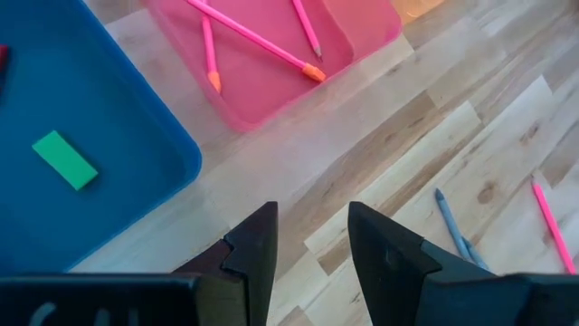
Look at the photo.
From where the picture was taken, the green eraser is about 23 cm away.
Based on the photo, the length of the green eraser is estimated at 5 cm.
